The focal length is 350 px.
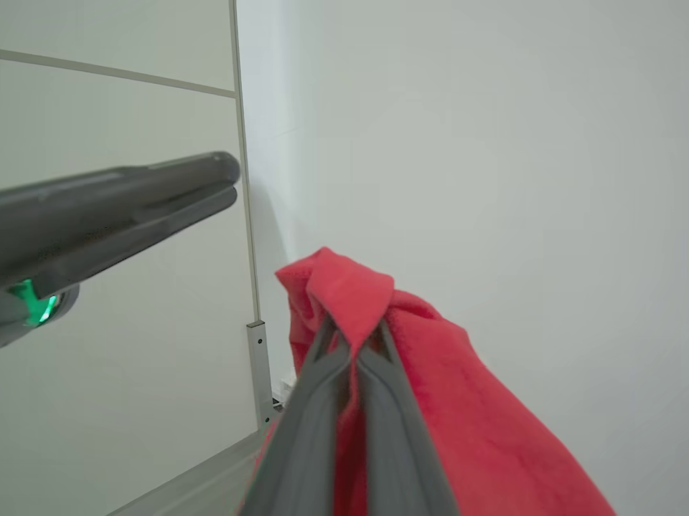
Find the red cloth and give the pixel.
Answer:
(475, 423)

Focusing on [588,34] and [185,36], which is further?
[185,36]

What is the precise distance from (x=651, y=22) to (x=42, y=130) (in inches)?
30.95

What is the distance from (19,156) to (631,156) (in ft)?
2.600

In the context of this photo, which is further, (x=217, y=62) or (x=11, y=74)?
(x=217, y=62)

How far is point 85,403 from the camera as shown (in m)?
0.551

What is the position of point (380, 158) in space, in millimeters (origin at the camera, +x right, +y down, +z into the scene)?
(61, -171, 614)

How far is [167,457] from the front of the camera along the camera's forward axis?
658 millimetres

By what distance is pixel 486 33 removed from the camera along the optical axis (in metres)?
0.533

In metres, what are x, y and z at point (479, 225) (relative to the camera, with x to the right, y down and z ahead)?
(0.201, -0.049, 0.519)

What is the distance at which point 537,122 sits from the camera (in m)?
0.499

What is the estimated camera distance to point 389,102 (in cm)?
60.1

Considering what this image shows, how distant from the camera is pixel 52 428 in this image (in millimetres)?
512

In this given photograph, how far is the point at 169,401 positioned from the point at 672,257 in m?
0.841

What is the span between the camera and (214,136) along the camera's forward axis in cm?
72.9

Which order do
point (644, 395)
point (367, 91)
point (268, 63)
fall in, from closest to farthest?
point (644, 395) → point (367, 91) → point (268, 63)

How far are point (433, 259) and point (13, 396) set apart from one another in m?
0.639

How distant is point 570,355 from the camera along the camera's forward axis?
0.504m
